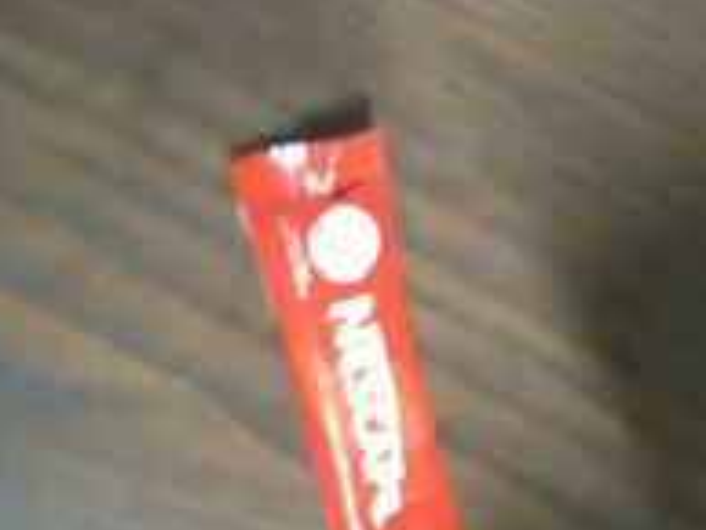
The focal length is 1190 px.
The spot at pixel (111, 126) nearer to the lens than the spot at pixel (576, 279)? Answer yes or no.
Yes.
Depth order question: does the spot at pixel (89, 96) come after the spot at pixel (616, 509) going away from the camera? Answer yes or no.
No.
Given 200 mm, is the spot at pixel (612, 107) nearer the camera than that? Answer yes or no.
No.
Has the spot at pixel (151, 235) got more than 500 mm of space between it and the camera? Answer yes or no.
No.
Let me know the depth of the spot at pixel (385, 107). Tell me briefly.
Maybe 270 mm.
